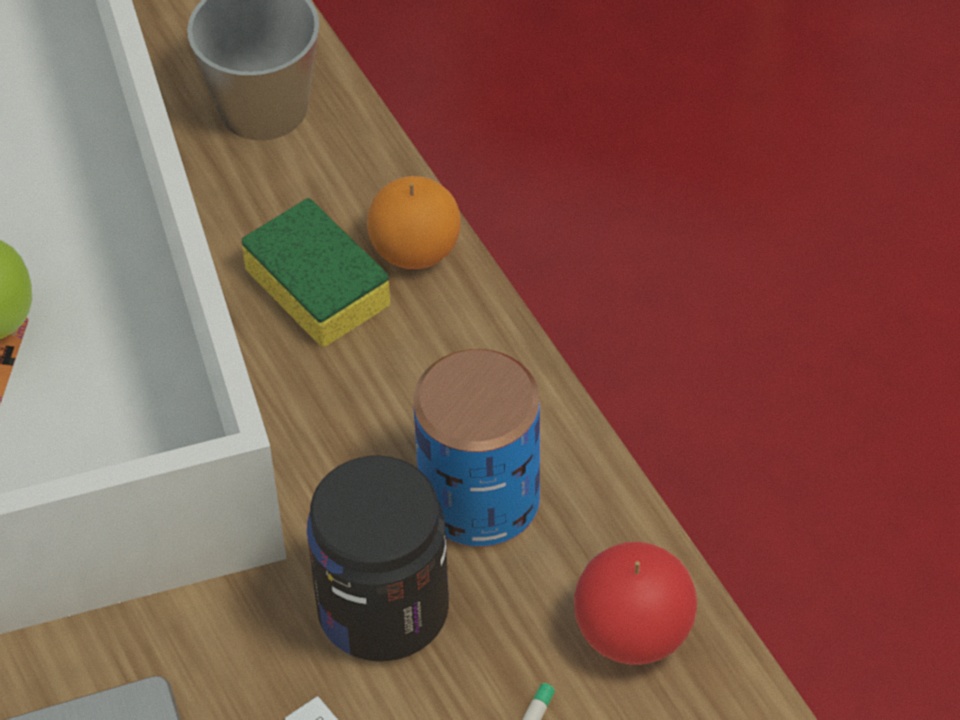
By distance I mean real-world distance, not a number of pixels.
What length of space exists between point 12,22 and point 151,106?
0.255 meters

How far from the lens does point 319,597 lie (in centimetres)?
156.0

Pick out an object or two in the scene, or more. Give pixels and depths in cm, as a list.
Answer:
- jar [378, 558]: 149.7 cm
- cup [254, 48]: 184.8 cm

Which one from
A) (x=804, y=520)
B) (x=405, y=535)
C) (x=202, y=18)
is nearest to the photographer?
(x=405, y=535)

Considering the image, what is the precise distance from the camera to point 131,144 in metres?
1.828

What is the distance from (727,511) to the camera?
8.660ft

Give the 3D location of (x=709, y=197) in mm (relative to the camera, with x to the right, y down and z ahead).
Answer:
(247, -175, 2881)

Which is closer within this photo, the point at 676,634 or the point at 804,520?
the point at 676,634

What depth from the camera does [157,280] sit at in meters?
1.757

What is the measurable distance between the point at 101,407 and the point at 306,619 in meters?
0.207

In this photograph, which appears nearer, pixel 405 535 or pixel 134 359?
pixel 405 535

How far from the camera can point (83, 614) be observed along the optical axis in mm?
1608

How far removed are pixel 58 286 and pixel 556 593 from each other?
1.313 ft

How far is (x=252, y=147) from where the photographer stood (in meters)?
1.828

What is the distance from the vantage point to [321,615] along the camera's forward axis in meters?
1.577

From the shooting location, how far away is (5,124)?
1.841 m

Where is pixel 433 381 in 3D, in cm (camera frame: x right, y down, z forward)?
(-2.7, 1.3, 157.0)

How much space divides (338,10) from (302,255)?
1.371 metres
